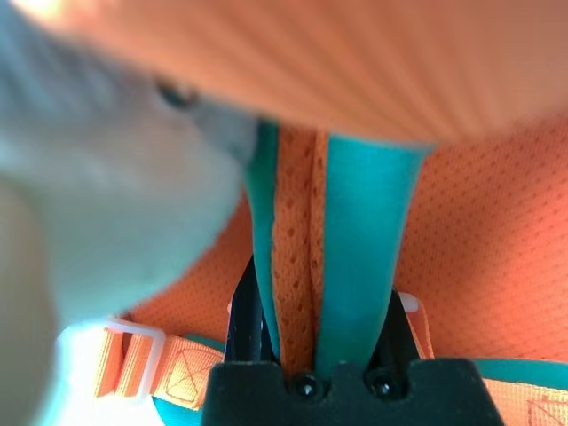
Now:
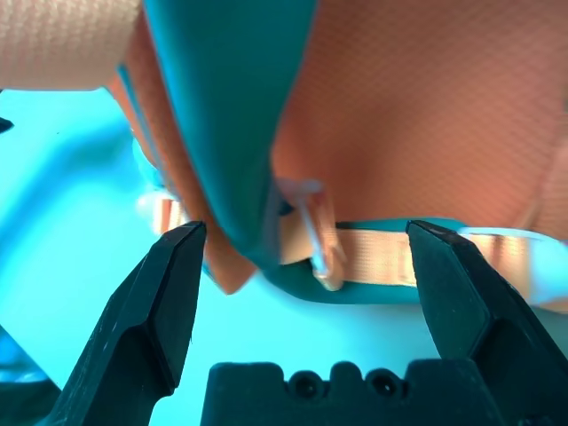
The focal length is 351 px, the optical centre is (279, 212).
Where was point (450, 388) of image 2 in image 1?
on the gripper
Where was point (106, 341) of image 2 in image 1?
on the gripper
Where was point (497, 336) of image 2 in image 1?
on the gripper
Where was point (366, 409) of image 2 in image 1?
on the gripper
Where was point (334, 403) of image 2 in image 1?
on the gripper
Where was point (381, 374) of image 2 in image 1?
on the gripper
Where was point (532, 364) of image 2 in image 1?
on the gripper
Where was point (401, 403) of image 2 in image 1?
on the gripper
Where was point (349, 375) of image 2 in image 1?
on the gripper
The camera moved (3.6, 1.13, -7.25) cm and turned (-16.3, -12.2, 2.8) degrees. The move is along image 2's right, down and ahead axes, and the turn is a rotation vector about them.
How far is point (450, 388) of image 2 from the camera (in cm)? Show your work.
Same point in image 1: it moves with the camera, so can't triangulate
Depth by eye ≈ 6.1 cm
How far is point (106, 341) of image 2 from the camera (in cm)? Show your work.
Same point in image 1: it moves with the camera, so can't triangulate
Depth by eye ≈ 6.7 cm
